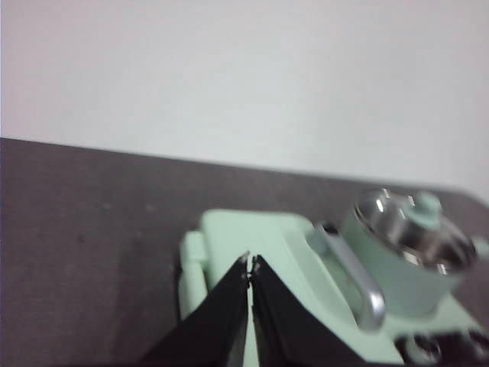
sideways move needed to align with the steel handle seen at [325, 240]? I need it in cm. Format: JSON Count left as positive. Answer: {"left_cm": -8.8}
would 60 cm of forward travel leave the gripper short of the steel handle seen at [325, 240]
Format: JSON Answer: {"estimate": false}
